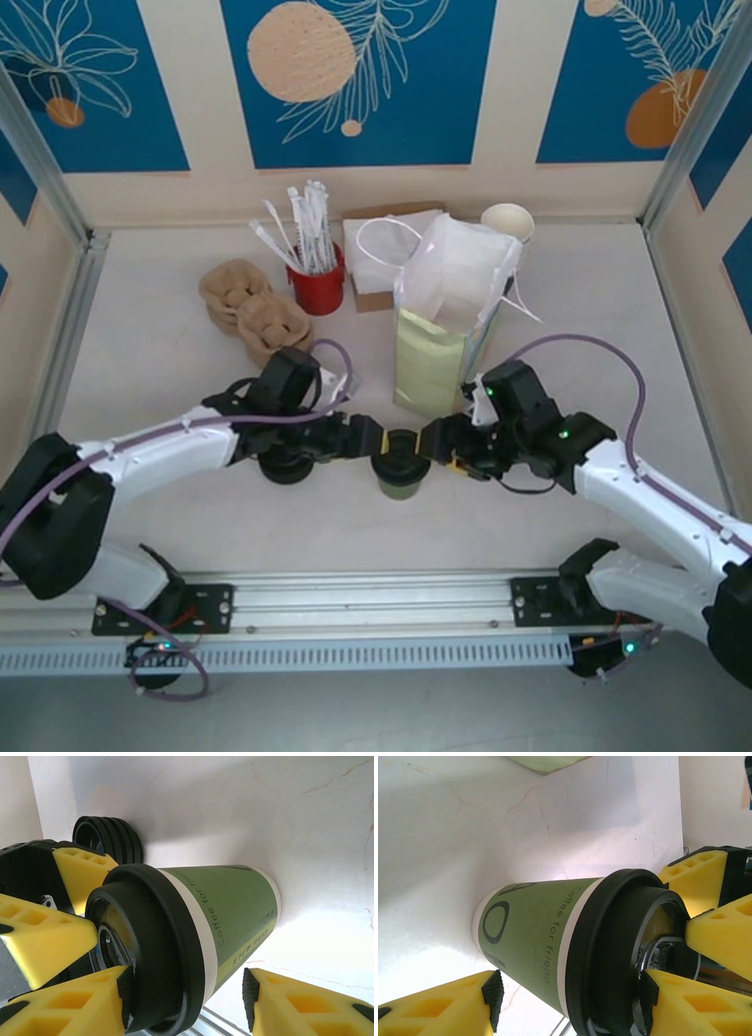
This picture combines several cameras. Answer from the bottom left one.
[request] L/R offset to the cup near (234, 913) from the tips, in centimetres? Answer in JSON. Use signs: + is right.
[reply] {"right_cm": 2.3}
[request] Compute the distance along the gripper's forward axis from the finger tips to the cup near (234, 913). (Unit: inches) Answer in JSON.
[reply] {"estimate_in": 1.2}
